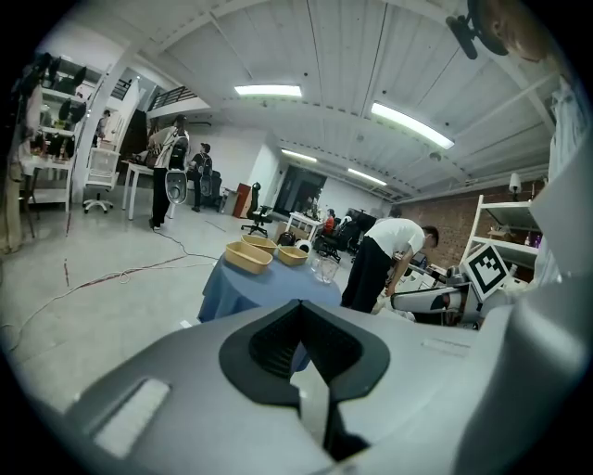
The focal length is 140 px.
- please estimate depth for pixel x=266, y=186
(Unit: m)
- About 4.712 meters
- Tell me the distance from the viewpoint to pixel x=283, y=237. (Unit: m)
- About 2.538 meters
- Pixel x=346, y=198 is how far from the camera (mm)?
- About 4962 millimeters
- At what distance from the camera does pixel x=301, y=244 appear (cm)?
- About 242.9 centimeters
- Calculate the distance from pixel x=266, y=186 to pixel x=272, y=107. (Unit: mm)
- About 2698 millimeters
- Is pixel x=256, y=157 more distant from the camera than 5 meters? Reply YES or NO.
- NO
